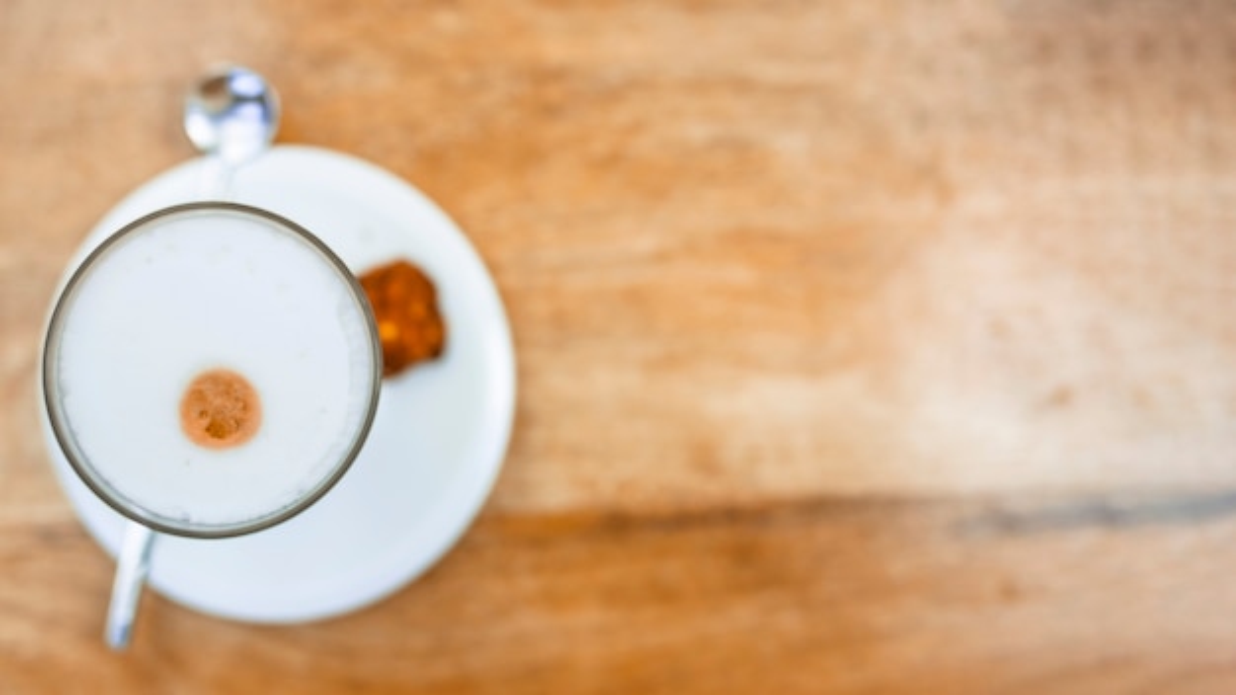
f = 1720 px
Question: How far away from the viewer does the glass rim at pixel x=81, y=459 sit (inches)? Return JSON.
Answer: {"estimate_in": 17.9}

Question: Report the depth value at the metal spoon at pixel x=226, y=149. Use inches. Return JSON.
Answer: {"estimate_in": 20.7}

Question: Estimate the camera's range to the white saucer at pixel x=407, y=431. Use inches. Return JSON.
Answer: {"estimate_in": 20.3}

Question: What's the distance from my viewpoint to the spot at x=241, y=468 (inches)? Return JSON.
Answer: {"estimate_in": 18.1}

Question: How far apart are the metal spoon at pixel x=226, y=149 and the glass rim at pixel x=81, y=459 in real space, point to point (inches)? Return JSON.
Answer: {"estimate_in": 4.6}

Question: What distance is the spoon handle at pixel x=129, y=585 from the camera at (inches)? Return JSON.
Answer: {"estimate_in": 18.9}

